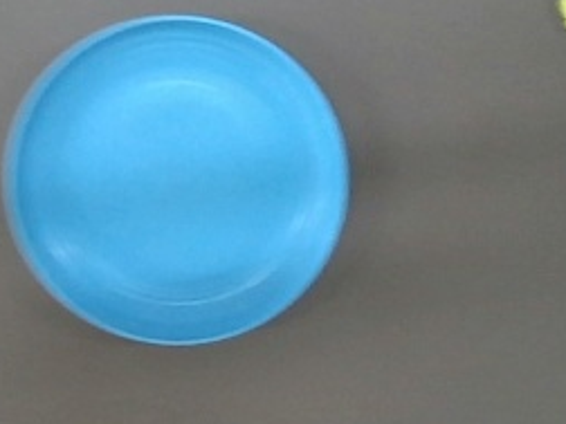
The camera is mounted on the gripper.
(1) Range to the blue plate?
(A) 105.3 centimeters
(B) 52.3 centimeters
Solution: (B)
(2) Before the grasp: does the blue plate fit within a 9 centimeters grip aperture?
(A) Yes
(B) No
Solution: (B)
